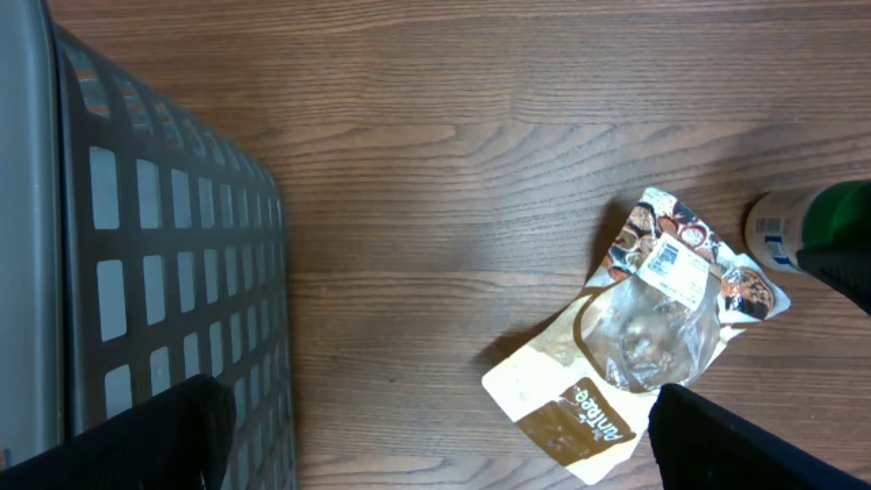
- left or right of the jaws: the bottle seen at (796,230)
Reply in plain English.
- Right, as far as I can tell.
- How far does the snack bag seen at (640,342) sit to either side of the jaws? Reply in plain English.
- Roughly 15.4 cm right.
- how far do I still have to push forward to be even with the snack bag seen at (640,342)
Reply in plain English.
- Around 19.7 cm forward.
- How far back from the lens is the bottle seen at (796,230)? Reply in plain English.
- Close to 30.1 cm.
- how far forward along the tool axis is the basket seen at (165,245) relative to the finger tips
Reply in plain English.
- 8.1 cm more.
